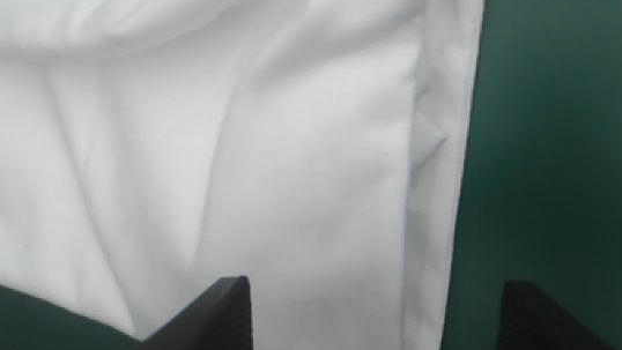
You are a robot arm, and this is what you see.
What's the left-right and up-down distance between where the gripper is pointing and the white cloth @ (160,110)? Left 7.5 cm and up 2.1 cm.
How deep is the white cloth relative to the fingertips, in the gripper's pointing direction? 9.4 cm.
